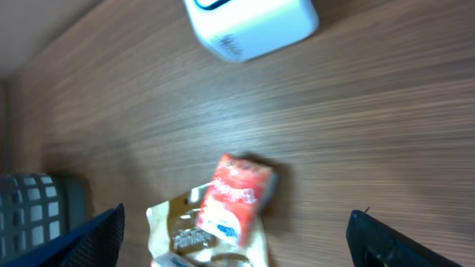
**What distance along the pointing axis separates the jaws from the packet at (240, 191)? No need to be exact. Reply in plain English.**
To be level with the packet at (240, 191), the gripper must still advance 9 cm.

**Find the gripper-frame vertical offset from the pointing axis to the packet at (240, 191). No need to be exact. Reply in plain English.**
The TCP, moving up or down in the gripper's own frame to center on the packet at (240, 191), needs to go 6 cm down.

